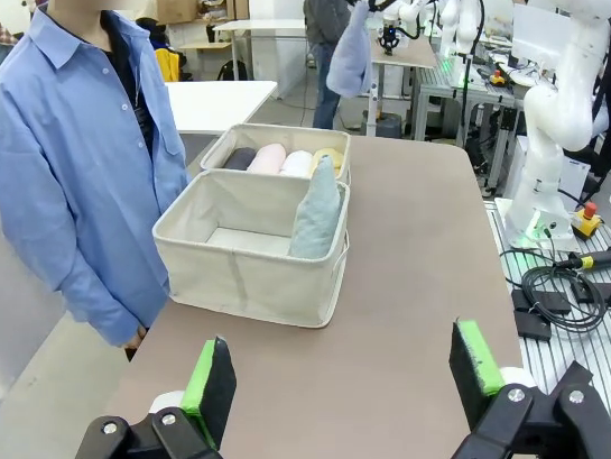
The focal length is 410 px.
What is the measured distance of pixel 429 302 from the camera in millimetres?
662

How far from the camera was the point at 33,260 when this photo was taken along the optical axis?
23.76 inches

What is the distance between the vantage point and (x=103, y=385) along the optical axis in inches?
56.04

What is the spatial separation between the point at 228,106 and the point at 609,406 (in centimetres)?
150.8

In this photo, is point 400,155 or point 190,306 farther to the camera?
point 400,155

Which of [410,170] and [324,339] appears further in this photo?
[410,170]

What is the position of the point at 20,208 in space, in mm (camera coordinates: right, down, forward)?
(-463, -33, 547)

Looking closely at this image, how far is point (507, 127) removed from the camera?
2.331m

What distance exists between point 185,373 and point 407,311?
364mm

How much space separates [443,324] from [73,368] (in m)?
1.554

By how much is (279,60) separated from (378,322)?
357.6 cm

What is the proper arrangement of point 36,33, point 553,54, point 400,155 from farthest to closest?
point 553,54 > point 400,155 > point 36,33

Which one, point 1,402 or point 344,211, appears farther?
point 1,402

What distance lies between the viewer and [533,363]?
0.706 m

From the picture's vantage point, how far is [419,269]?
28.62 inches

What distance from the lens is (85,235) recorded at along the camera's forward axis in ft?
2.241

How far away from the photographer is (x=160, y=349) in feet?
1.914

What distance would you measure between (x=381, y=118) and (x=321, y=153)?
7.852 feet

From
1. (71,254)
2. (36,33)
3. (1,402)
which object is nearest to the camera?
(36,33)

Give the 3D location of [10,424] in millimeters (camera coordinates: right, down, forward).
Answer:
(-1202, 807, 1210)

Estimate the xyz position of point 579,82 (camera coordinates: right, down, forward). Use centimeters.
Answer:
(62.6, -33.2, 73.6)

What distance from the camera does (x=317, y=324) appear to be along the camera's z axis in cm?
62.2

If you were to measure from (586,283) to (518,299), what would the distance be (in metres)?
0.217
